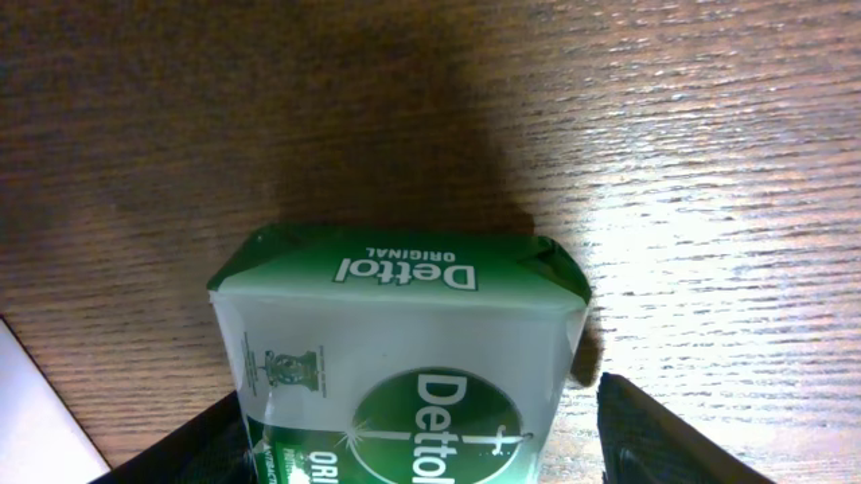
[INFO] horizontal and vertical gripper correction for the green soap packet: left by 0.1 inches and up by 1.4 inches
